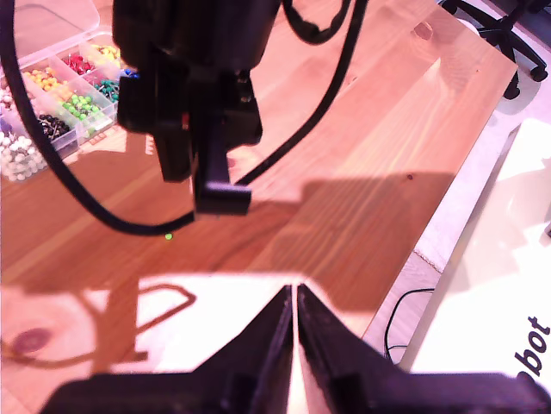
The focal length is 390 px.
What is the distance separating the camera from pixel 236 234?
10.22 inches

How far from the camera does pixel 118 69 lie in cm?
27.8

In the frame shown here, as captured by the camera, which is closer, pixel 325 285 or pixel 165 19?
pixel 165 19

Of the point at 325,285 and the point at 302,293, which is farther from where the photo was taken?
the point at 325,285

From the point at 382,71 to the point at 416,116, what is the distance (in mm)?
62

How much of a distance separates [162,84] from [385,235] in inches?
8.20

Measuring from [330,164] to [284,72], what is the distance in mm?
103

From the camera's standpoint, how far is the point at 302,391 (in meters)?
0.224

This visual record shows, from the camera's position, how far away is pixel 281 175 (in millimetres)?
297

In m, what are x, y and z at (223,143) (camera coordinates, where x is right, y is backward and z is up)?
(-0.020, -0.135, 0.024)

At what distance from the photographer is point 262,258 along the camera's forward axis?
25.7 centimetres

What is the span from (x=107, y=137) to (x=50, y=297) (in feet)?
0.362

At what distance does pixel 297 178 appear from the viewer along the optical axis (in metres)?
0.300

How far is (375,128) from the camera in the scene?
360 mm

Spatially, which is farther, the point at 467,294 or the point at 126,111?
the point at 467,294

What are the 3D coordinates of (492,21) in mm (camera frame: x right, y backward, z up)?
(1160, -2151, 1043)

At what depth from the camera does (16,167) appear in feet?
0.731

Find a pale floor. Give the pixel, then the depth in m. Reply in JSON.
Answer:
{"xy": [438, 239], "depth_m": 1.366}
